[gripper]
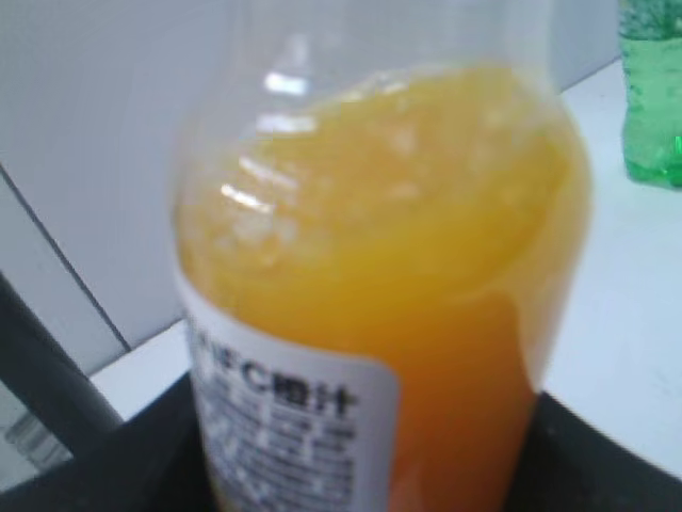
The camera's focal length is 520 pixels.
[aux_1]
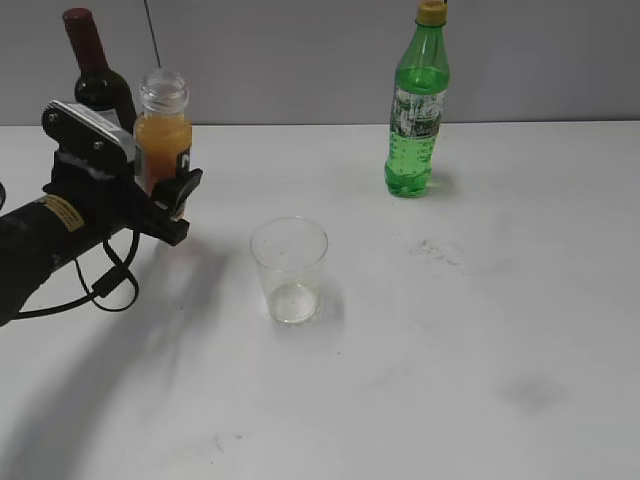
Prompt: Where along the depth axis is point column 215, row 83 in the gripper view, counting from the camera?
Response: Its depth is about 34.1 centimetres.

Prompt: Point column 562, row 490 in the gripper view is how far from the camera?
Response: 6.9 centimetres or so.

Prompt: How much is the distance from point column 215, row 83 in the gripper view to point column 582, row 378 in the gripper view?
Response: ~27.2 centimetres

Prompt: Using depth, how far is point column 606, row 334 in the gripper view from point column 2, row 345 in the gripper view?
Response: Looks like 25.0 centimetres.

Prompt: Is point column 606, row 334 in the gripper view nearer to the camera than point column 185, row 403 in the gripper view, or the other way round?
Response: Going with point column 185, row 403 in the gripper view.

